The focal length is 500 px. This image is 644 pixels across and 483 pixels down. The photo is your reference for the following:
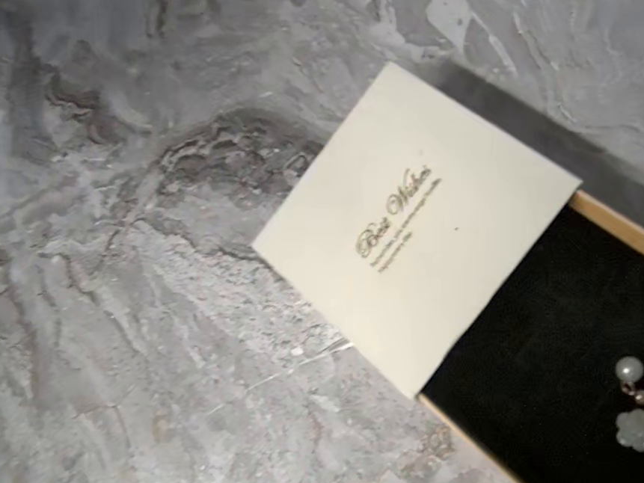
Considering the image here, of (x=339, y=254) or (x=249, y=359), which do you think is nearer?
(x=339, y=254)

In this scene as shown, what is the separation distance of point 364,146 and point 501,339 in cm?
8.8

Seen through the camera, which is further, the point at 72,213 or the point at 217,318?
the point at 72,213

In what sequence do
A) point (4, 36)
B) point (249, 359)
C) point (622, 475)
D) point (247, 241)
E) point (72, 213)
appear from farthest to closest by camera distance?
point (4, 36), point (72, 213), point (247, 241), point (249, 359), point (622, 475)

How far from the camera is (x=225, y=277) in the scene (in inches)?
10.10

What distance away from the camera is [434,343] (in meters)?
0.167

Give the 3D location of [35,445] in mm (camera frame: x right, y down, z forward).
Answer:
(-148, 101, 271)

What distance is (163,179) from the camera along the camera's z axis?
0.293 metres

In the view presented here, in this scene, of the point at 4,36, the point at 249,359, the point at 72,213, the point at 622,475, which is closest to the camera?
the point at 622,475

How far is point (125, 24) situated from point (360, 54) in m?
0.165

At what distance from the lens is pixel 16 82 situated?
374 millimetres

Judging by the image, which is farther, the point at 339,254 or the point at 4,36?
the point at 4,36

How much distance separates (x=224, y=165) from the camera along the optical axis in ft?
0.916

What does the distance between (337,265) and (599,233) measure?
0.314 ft

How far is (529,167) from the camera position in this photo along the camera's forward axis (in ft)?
0.571

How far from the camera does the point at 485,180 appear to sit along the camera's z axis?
179mm

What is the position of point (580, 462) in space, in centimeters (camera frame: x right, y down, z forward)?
(8.6, 6.8, 15.0)

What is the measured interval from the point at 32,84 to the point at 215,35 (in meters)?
0.139

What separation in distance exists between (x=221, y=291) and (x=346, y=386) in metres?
0.080

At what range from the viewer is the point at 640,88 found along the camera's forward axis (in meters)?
0.203

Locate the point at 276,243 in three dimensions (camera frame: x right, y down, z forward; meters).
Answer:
(-0.017, 0.002, 0.208)

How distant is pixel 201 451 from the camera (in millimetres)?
231

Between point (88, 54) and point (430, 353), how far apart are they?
0.969 feet
